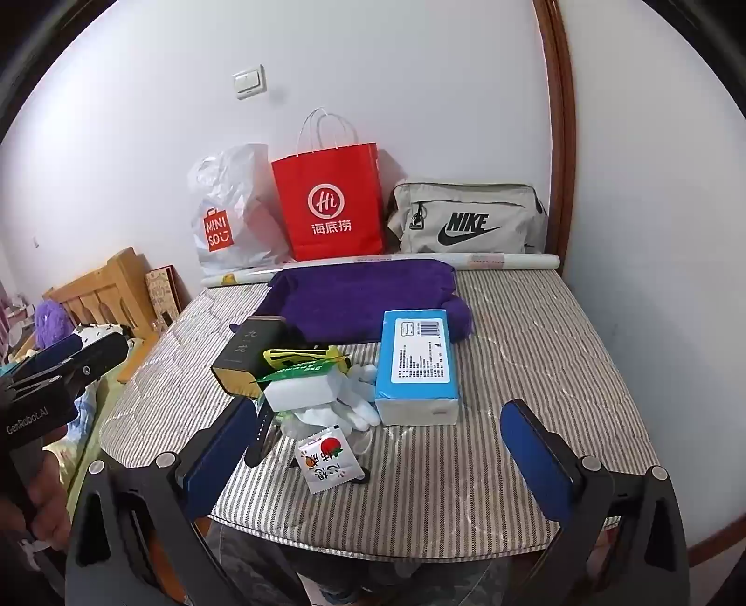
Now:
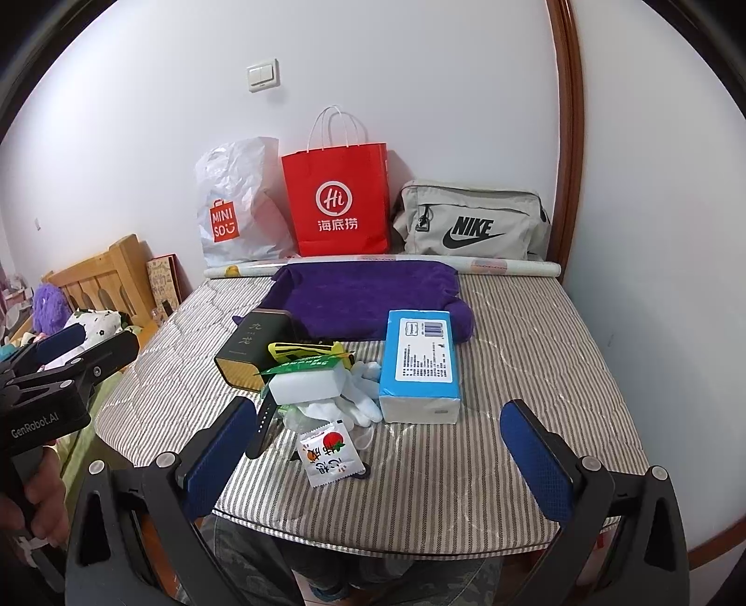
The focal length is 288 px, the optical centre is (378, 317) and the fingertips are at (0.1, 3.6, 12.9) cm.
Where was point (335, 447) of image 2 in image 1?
[333, 453]
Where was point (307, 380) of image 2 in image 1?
[302, 386]
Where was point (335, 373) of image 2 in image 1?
[330, 377]
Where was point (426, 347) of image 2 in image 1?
[422, 348]
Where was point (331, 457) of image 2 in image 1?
[330, 462]
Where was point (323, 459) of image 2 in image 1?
[321, 465]
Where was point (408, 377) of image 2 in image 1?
[404, 379]
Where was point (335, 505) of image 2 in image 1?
[336, 511]
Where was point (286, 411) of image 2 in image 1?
[284, 418]
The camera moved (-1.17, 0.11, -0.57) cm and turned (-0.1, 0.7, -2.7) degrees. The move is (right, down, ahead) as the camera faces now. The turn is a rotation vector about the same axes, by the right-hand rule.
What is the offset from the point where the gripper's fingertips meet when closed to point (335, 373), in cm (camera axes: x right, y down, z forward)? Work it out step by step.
Same point in image 1: (330, 377)
Lens distortion: too large to triangulate
Depth by eye ≈ 30.2 cm
Right of the camera ≈ -4.7 cm
Down from the camera ≈ 6.0 cm
Offset = (right, down, depth) - fingertips = (-4.7, 6.0, 30.2) - (0.1, 3.6, 12.9) = (-4.8, 2.4, 17.3) cm
Would the fingertips close on that exact spot? no
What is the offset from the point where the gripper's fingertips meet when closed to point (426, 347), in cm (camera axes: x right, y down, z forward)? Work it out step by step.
Same point in image 1: (422, 348)
Lens distortion: small
Without the rotation = (422, 348) rotated by (0.1, -0.7, 2.7) degrees = (417, 349)
Shift in x = 417 - 426 = -9 px, too small to triangulate
Depth by eye ≈ 34.9 cm
Right of the camera ≈ 5.9 cm
Down from the camera ≈ 3.8 cm
Offset = (right, down, depth) - fingertips = (5.9, 3.8, 34.9) - (0.1, 3.6, 12.9) = (5.8, 0.2, 22.0) cm
Would the fingertips close on that exact spot? no
